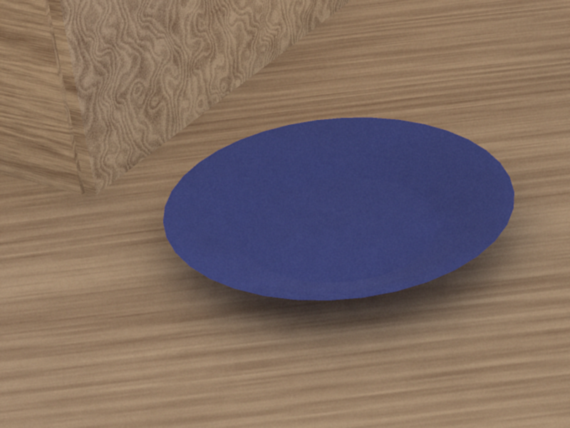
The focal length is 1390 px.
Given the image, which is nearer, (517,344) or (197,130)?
(517,344)

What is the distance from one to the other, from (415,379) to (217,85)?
339mm

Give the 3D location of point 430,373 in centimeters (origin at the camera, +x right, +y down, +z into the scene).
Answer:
(7.1, 7.8, 68.0)

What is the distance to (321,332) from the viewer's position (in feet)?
2.35

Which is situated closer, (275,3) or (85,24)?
(85,24)

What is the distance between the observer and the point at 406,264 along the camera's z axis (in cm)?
75.6

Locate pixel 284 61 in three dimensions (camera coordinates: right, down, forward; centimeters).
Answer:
(0.0, -10.9, 100.0)

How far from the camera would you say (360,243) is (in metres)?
0.78

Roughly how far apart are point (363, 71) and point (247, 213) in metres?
0.20

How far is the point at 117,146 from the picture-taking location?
0.87 metres

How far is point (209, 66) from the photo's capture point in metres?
0.94

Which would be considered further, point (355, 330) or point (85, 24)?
point (85, 24)

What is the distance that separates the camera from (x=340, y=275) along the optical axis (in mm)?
752

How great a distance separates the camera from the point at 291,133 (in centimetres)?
86.2

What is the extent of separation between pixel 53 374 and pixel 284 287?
0.419ft

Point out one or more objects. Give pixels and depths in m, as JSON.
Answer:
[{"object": "plate", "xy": [338, 208], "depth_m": 0.812}]

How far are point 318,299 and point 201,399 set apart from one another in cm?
7.8

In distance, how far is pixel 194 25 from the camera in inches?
35.87
